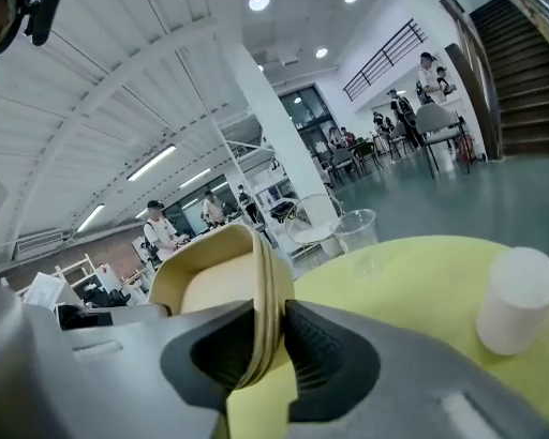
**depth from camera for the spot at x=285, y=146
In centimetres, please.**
The distance from the camera to the spot at x=285, y=146 comes out to 155 cm.

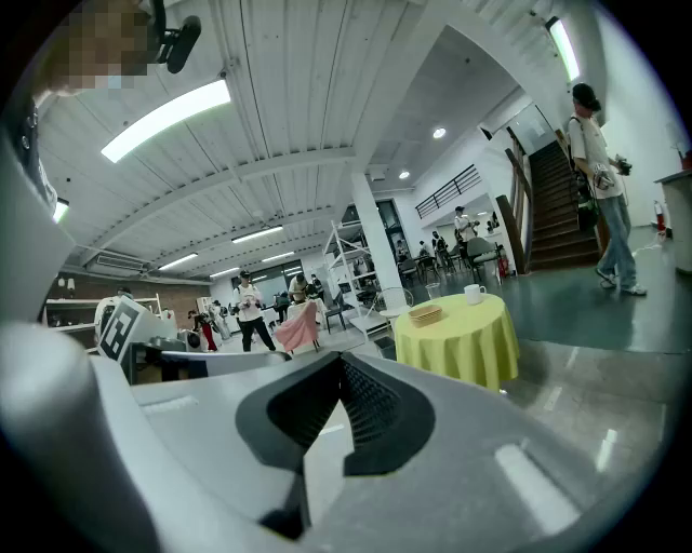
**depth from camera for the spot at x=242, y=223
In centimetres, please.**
The distance from the camera to the spot at x=242, y=223 comes out to 323 cm.

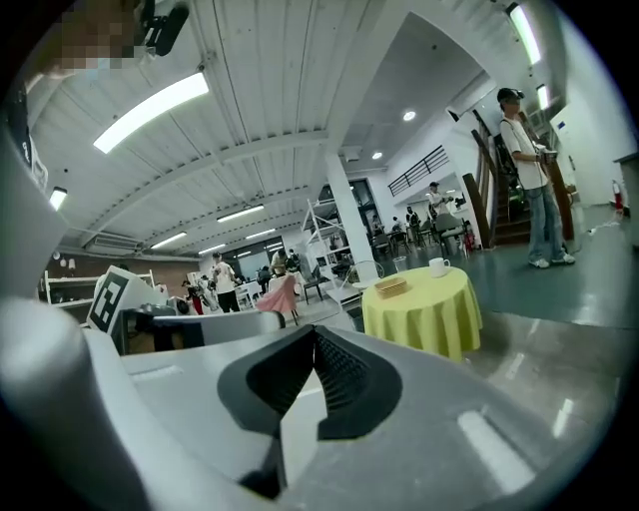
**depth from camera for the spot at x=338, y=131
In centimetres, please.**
The distance from the camera to the spot at x=338, y=131 comes out to 181 cm.

